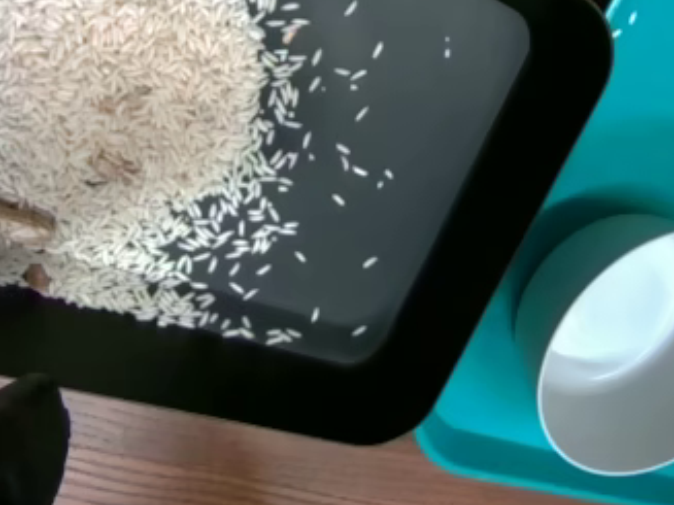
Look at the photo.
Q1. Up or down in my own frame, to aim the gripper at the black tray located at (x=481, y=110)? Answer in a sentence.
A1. Move down.

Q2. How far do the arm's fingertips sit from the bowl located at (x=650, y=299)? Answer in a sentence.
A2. I'd put it at 26.5 cm.

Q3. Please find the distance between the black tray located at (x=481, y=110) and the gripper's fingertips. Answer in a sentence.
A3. The gap is 19.0 cm.

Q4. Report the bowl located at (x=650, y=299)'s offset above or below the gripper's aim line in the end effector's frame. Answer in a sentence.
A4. It's 12.6 cm down in the gripper's frame.

